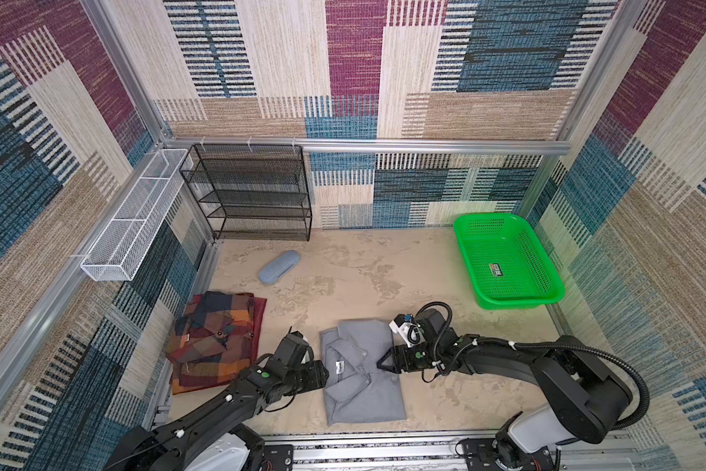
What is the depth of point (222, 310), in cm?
93.3
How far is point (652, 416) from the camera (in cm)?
72.1
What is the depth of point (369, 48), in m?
0.78
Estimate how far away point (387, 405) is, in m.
0.80
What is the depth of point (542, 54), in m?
0.81
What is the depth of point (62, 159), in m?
0.63
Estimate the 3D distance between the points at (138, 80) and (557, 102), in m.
1.14
